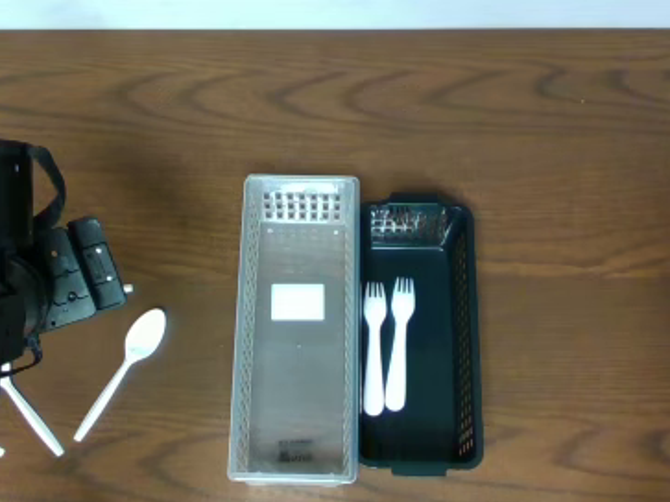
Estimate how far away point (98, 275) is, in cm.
60.1
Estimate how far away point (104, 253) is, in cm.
59.9
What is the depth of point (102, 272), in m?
0.601
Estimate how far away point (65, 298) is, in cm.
58.1
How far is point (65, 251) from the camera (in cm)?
57.6
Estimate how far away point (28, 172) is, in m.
0.482
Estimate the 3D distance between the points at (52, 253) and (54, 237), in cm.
1.1
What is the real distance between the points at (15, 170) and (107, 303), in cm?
15.3
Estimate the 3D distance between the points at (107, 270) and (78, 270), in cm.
2.7
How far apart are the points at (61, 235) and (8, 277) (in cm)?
9.9
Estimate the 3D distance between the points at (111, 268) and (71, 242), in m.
0.038
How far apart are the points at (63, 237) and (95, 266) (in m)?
0.035
